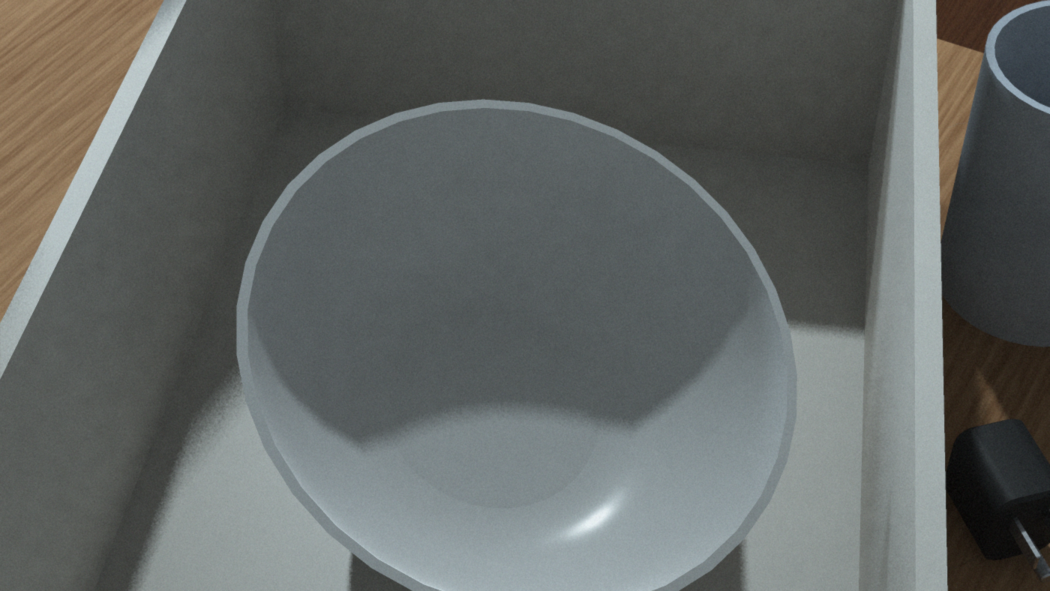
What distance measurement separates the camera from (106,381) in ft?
1.822

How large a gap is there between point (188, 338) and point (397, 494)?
168 mm

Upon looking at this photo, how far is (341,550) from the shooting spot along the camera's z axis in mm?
576

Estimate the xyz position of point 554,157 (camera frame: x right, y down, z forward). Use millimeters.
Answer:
(9, -42, 533)

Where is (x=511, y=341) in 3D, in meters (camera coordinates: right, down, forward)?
(-0.004, 0.014, 0.534)

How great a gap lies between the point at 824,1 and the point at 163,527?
31.0 cm

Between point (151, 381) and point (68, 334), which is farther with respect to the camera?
point (151, 381)

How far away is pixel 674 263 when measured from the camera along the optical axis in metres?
0.535

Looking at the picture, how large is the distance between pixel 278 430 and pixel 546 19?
26.9cm

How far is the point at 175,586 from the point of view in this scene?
22.27 inches

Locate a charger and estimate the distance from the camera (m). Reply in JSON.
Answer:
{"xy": [1003, 491], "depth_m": 0.555}

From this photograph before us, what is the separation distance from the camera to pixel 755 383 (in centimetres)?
51.2

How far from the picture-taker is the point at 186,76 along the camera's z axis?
23.74 inches

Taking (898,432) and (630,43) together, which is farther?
(630,43)

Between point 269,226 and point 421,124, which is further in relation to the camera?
point 421,124

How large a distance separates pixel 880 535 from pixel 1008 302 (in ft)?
0.499

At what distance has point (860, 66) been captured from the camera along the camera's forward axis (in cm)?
67.7

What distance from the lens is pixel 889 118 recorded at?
63.8 centimetres
